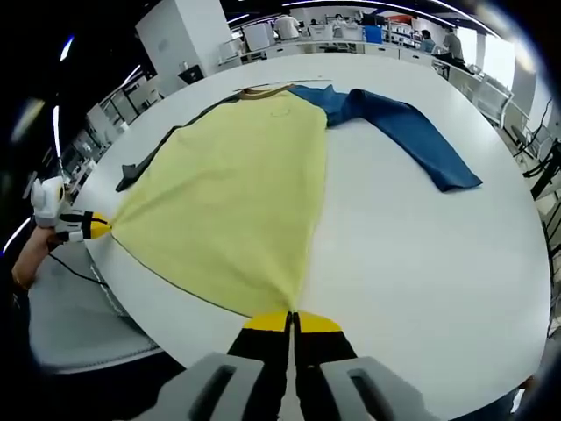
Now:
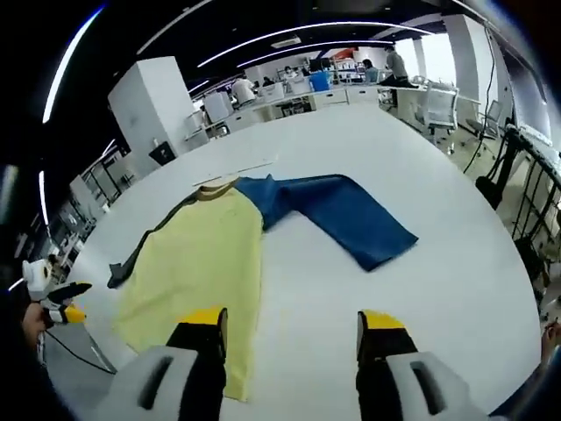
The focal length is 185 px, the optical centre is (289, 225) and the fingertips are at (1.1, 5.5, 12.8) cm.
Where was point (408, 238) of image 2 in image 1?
[474, 178]
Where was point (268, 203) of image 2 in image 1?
[331, 106]
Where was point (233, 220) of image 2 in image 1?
[288, 115]
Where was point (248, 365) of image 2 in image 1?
[302, 274]
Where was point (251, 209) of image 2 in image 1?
[310, 107]
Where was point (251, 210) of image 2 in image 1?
[311, 109]
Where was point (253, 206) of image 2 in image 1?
[313, 106]
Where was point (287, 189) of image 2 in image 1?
[361, 92]
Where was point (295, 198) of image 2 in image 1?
[367, 104]
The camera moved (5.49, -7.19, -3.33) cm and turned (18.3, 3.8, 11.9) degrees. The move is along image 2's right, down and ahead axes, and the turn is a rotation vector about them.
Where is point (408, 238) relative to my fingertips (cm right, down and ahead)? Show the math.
Match in image 1: (474, 178)
Lens distortion: too large to triangulate
Depth ≈ 20.5 cm
Right of the camera ≈ 15.5 cm
Down from the camera ≈ 1.6 cm
Offset = (right, down, depth) - fingertips = (15.5, 1.6, 20.5) - (1.1, 5.5, 12.8) = (14.4, -3.9, 7.7) cm
Between the fingers? no
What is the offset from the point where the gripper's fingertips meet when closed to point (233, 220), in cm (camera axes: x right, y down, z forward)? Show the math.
Match in image 1: (288, 115)
Lens distortion: too large to triangulate
Depth ≈ 32.5 cm
Right of the camera ≈ -10.1 cm
Down from the camera ≈ -0.9 cm
Offset = (right, down, depth) - fingertips = (-10.1, -0.9, 32.5) - (1.1, 5.5, 12.8) = (-11.2, -6.4, 19.7) cm
Between the fingers? no
